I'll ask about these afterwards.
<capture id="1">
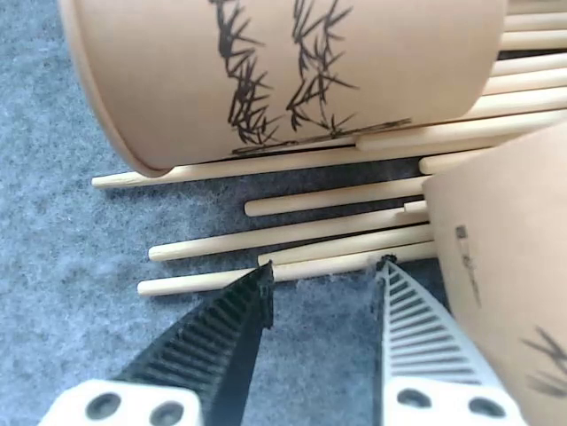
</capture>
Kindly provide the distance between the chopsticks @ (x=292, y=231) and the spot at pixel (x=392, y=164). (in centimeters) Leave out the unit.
4.1
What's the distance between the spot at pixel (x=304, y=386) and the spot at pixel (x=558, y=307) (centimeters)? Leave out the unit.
8.9
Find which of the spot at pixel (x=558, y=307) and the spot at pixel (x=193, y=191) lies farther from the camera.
spot at pixel (x=193, y=191)
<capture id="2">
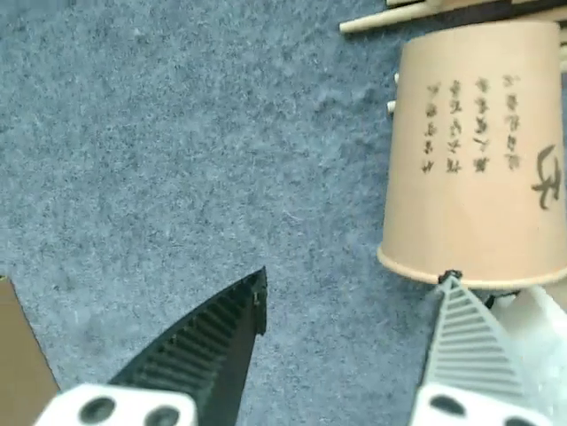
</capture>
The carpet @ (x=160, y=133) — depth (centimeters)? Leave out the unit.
23.1
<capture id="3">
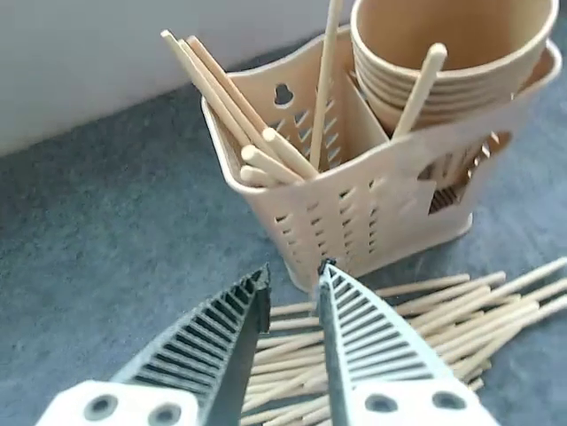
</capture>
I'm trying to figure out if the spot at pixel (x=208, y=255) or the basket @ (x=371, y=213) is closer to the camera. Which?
basket @ (x=371, y=213)
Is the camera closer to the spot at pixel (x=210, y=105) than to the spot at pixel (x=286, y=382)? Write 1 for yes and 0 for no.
1
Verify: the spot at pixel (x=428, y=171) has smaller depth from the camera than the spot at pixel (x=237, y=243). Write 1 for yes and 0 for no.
1
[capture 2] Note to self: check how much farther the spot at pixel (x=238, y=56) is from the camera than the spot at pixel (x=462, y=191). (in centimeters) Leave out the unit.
6.7
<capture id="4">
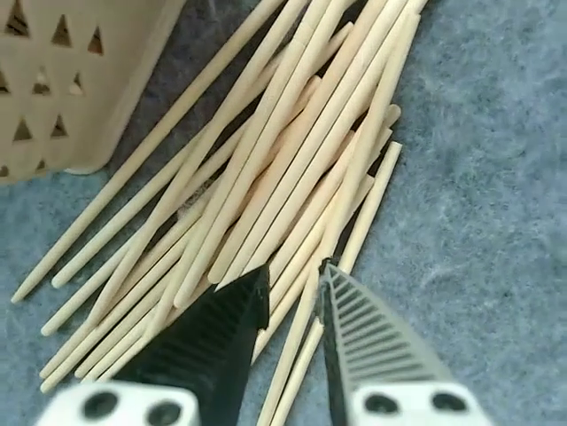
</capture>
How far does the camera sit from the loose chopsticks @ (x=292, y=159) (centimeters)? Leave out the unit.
15.2
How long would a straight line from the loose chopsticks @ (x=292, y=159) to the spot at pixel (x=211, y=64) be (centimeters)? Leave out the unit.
4.7
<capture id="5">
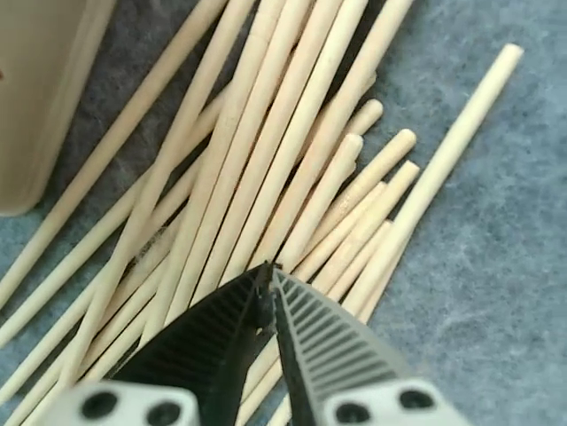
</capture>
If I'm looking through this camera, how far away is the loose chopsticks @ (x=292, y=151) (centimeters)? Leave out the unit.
11.2
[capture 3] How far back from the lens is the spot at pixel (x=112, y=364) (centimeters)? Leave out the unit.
30.6
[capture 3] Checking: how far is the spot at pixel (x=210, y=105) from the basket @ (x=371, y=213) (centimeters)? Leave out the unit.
10.0
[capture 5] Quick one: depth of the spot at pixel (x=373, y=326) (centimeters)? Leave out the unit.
13.4
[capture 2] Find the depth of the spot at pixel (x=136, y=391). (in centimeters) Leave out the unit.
7.5
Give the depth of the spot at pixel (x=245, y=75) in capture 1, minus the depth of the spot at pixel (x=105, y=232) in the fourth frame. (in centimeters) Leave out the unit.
-8.8
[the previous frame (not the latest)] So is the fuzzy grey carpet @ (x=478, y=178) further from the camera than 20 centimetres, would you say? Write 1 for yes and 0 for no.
0
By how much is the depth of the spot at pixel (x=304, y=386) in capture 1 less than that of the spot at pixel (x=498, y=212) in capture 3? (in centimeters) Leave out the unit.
16.3
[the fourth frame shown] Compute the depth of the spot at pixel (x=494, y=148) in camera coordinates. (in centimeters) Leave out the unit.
14.2
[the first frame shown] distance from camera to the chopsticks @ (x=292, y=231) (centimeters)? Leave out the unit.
13.7
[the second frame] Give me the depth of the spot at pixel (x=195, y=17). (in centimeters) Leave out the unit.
20.8
